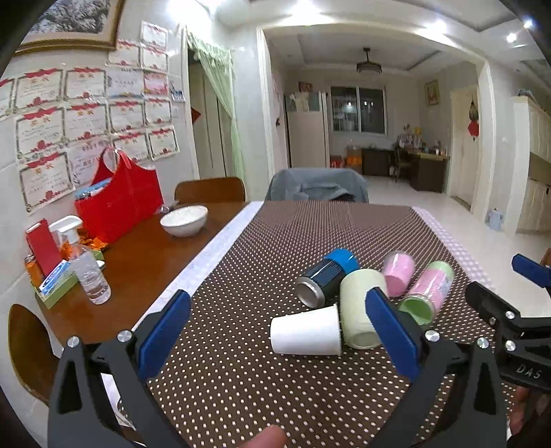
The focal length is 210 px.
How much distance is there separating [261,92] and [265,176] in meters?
1.024

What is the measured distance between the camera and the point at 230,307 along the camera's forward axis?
35.6cm

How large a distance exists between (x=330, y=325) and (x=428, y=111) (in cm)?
519.6

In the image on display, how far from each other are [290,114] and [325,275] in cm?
383.3

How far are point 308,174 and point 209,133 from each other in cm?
169.0

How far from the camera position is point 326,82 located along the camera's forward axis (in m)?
3.912

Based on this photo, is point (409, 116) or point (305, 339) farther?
point (409, 116)

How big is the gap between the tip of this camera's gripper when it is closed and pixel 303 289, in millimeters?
217

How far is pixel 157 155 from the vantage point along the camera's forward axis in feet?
3.630

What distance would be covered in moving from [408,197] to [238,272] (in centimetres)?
341.6

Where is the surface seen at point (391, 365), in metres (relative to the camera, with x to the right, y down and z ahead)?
(0.157, 0.184, 0.217)

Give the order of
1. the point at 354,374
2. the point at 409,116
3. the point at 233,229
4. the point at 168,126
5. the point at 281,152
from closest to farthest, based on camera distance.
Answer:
the point at 354,374
the point at 233,229
the point at 168,126
the point at 281,152
the point at 409,116

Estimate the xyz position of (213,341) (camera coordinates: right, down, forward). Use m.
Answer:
(-0.098, 0.171, 0.286)

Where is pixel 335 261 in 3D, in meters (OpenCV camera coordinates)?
(0.100, 0.051, 0.351)

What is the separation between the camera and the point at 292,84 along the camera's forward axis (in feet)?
11.972

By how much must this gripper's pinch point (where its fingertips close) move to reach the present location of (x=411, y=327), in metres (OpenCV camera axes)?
(0.057, 0.006, -0.060)

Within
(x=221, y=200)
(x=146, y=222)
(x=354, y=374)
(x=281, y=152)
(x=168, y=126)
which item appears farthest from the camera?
(x=281, y=152)

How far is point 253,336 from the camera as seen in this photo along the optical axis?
0.295 metres

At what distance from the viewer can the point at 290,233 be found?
0.591 m

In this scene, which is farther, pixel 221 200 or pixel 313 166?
pixel 313 166

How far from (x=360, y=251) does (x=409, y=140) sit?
501.9 centimetres

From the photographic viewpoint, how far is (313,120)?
3.421 meters

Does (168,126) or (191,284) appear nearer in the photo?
(191,284)

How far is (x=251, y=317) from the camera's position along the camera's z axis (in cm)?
33.1

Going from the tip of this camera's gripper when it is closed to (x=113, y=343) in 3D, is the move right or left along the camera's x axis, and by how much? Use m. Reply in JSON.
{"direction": "left", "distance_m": 0.063}

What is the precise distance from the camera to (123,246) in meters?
0.602

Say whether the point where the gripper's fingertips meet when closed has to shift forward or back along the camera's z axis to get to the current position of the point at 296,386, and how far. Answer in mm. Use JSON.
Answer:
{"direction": "forward", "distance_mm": 84}
